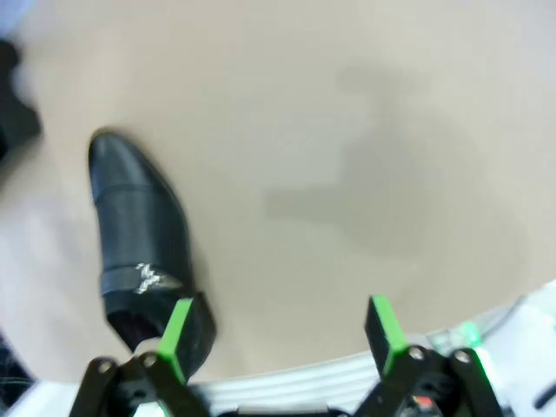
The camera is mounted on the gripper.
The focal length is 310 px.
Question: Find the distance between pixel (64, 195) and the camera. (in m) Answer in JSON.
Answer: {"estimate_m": 0.346}

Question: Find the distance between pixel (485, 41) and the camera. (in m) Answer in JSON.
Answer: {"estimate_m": 0.222}

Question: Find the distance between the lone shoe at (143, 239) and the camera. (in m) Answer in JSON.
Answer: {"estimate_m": 0.279}

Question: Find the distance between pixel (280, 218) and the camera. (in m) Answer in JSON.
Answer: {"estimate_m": 0.307}

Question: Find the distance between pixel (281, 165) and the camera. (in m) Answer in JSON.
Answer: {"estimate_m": 0.292}

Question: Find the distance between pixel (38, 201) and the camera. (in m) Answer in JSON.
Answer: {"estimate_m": 0.358}

